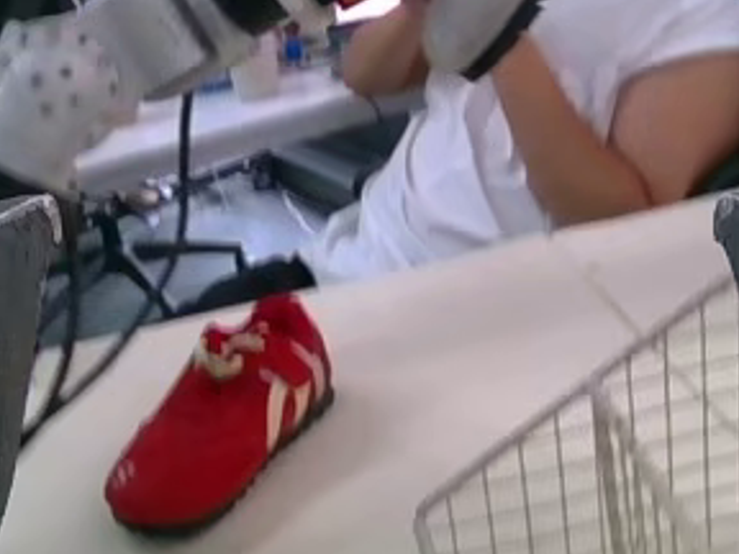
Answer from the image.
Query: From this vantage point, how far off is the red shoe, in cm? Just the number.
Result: 54.2
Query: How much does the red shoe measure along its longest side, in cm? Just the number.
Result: 15.4
